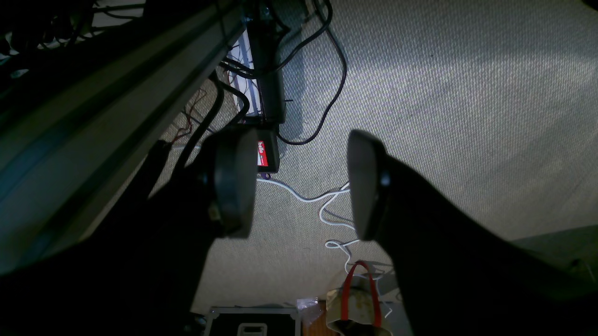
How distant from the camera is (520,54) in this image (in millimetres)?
546

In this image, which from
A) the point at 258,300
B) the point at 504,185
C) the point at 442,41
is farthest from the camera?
the point at 258,300

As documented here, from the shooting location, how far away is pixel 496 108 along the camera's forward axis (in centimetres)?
62.2

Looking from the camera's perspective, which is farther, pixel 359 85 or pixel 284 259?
pixel 284 259

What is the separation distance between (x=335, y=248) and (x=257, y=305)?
581 millimetres

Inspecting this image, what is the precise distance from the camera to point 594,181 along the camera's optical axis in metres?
0.76

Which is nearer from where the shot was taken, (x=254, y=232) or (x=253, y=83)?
(x=253, y=83)

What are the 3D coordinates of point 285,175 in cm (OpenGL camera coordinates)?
(-4.2, -2.0, -76.2)

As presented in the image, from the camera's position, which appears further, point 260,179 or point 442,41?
point 260,179

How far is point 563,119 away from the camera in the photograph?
63.7 cm

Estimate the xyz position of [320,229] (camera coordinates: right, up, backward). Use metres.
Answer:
(0.073, -0.216, -0.905)

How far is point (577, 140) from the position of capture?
674 millimetres

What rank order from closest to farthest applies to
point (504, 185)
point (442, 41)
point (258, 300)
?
point (442, 41), point (504, 185), point (258, 300)

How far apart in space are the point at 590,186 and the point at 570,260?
432 mm

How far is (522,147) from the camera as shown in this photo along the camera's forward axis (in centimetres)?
68.7

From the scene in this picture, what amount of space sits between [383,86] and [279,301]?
3.568ft

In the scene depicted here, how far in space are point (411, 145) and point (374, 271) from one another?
600 millimetres

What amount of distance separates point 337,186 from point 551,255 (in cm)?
93.6

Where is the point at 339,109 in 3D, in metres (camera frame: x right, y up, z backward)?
(0.099, 0.145, -0.633)

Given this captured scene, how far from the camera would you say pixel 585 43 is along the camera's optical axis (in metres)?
0.53

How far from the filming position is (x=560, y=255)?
0.98 metres

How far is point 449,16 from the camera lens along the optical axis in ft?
1.65

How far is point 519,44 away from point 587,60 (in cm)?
17.6
